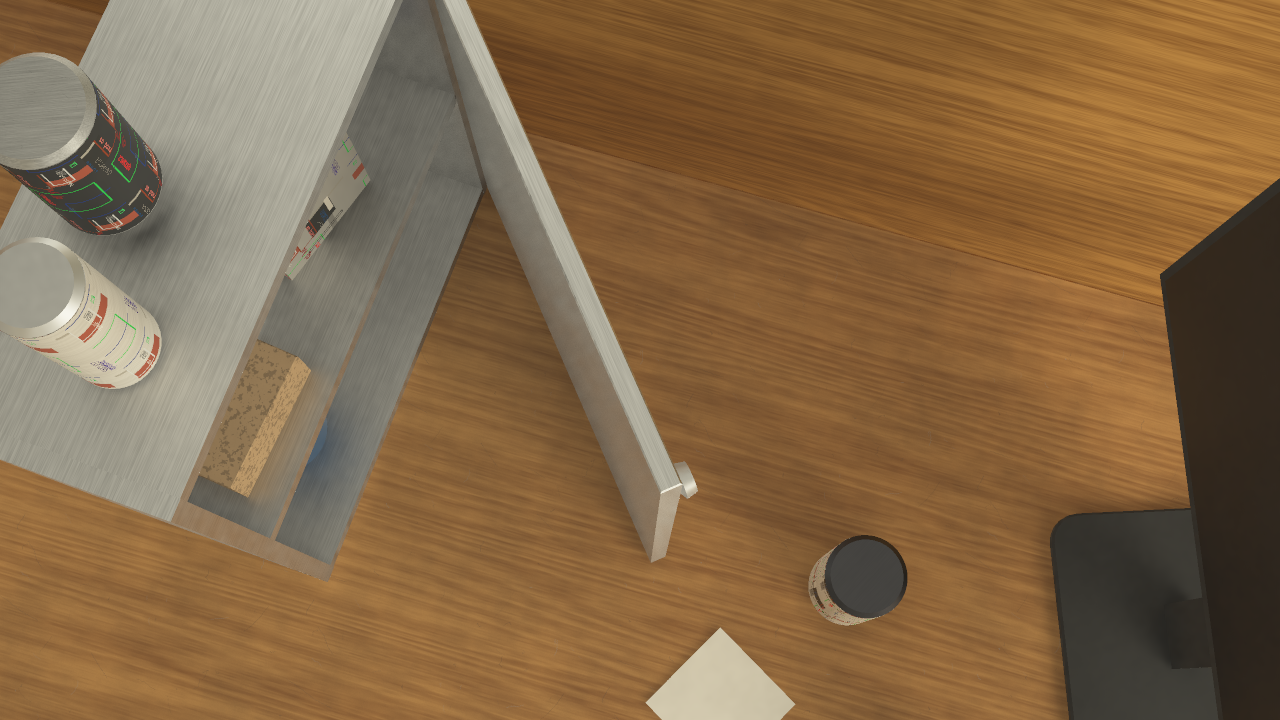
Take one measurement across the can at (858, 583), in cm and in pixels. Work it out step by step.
Actual size ≈ 6.4 cm
Endpoints: (839, 544), (876, 617)
Size in pixels = sqrt((876 - 839)^2 + (617 - 544)^2) = 82 px
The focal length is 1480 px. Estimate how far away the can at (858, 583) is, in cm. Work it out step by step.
Depth = focal length * actual size / size in pixels = 1480 * 6.4 / 82 = 115.5 cm
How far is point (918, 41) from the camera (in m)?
1.278
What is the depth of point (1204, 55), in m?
1.167
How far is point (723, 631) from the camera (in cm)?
128.6
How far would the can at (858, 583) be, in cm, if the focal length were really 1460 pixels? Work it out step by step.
Depth = focal length * actual size / size in pixels = 1460 * 6.4 / 82 = 114.0 cm
